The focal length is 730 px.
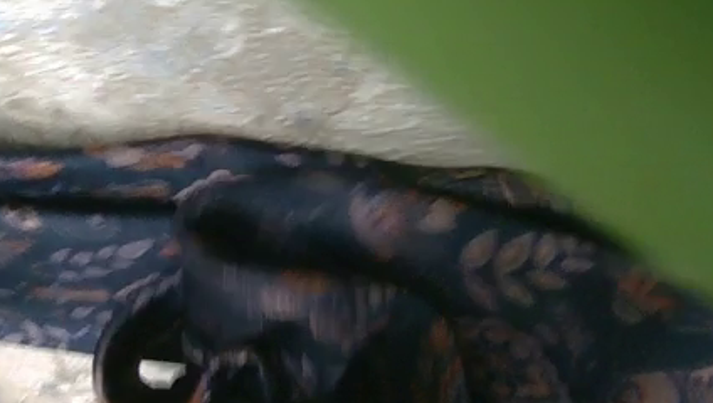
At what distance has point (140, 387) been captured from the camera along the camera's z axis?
13.8cm

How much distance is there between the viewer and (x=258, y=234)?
12.1cm

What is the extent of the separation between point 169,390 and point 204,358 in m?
0.016

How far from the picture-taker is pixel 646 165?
0.114 m

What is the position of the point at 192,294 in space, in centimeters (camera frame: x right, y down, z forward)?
(-2.9, 1.6, 12.6)

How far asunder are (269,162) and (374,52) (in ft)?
0.082

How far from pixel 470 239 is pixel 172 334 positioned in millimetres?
57

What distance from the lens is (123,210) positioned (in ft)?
0.399

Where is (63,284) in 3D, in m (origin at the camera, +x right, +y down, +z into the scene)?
(-0.055, 0.016, 0.131)

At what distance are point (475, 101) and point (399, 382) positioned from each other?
52 mm

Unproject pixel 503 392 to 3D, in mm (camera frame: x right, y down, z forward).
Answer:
(28, 36, 143)

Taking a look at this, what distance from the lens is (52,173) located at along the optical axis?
0.387ft

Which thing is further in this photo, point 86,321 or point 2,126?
point 86,321

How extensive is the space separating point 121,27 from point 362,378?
7.0cm

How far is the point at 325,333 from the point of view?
0.123 metres

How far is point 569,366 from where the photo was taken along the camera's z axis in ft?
0.458

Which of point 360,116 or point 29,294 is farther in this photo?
point 29,294

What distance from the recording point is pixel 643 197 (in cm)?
11.7

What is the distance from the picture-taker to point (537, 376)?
0.462ft

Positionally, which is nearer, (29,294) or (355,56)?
(355,56)

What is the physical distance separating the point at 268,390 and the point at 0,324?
0.060m
